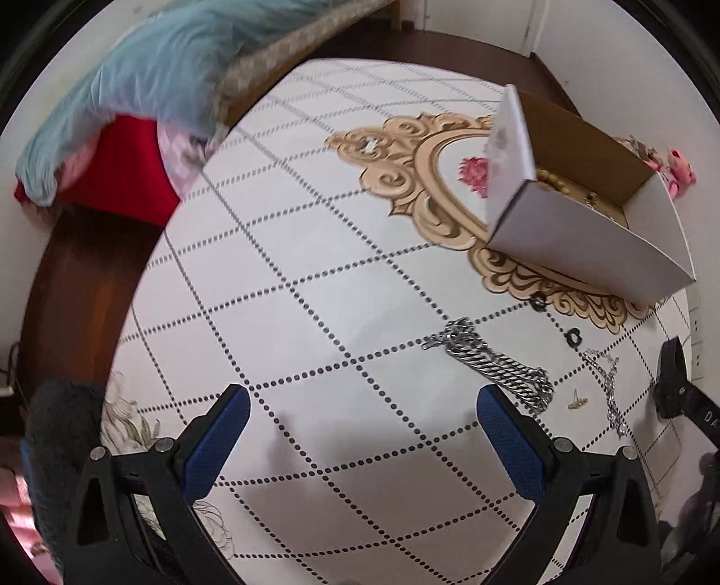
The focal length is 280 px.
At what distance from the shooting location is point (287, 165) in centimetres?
20.0

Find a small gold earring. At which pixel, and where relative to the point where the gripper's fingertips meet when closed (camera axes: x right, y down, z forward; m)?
[577,399], offset (0.144, 0.028, 0.004)

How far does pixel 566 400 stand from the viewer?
0.136 metres

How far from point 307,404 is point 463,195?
0.579 ft

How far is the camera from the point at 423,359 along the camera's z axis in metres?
0.150

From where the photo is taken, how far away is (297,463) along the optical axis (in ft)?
0.439

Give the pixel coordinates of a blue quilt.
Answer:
(149, 77)

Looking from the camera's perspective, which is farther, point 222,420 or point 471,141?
point 471,141

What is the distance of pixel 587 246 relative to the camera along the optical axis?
0.123 m

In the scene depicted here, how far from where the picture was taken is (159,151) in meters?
0.294

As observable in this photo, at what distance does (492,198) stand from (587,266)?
8.2 centimetres

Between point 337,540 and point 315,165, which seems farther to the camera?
point 315,165

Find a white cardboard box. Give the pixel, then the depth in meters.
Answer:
(581, 243), 0.124 meters

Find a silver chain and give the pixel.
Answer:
(495, 365)

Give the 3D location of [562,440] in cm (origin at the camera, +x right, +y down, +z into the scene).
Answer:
(6.5, 4.4, 6.4)

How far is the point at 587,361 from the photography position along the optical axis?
0.466ft

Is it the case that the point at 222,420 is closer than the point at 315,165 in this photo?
Yes

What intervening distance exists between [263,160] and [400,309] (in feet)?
0.563

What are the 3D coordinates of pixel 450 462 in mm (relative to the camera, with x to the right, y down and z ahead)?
(50, 88, 131)

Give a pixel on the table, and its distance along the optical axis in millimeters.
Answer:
(315, 225), 179 millimeters

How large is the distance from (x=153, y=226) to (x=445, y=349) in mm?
1012

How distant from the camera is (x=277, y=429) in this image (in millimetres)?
140

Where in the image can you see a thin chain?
(608,383)
